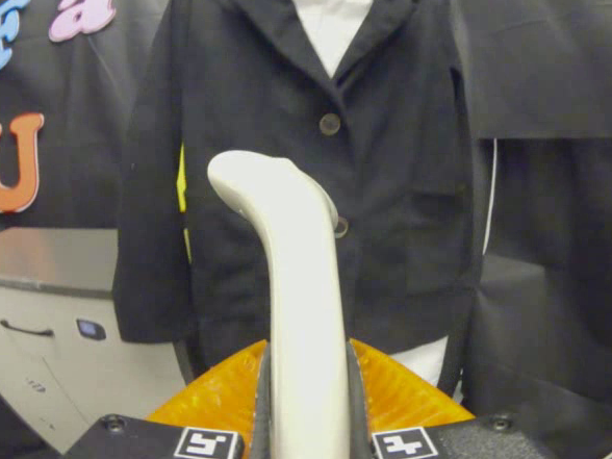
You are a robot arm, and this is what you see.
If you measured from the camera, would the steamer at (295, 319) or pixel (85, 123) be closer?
The steamer at (295, 319)
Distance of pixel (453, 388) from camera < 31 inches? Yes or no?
No
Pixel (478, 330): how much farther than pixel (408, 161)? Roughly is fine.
23 inches
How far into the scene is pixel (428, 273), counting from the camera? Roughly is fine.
16 inches
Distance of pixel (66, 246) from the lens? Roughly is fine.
20 inches
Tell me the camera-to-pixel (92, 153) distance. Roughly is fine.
29 inches
